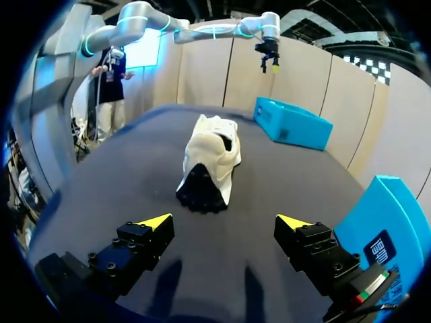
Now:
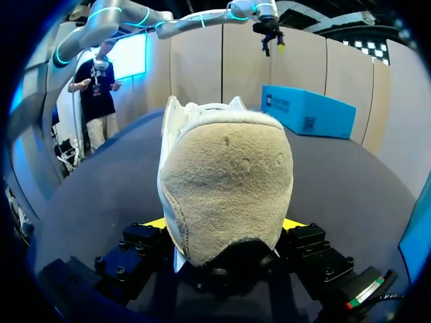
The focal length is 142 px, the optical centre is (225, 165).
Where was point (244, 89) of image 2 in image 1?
[246, 94]
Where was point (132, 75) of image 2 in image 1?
[143, 65]
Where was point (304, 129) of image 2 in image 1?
[280, 138]
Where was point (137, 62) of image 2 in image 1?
[149, 55]
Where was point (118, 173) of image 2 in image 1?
[140, 150]
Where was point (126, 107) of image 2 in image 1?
[134, 95]
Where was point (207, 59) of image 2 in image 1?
[215, 62]
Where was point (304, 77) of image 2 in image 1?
[304, 90]
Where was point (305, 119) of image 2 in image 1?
[281, 130]
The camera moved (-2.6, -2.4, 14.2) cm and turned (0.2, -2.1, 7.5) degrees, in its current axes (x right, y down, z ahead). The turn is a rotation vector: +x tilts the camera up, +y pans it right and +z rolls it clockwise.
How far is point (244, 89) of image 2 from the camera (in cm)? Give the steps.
In image 1: (246, 94)
Lens distortion: too large to triangulate
Depth ≈ 157.0 cm
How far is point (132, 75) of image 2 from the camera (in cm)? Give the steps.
In image 1: (143, 65)
Lens distortion: too large to triangulate
Depth ≈ 132.0 cm
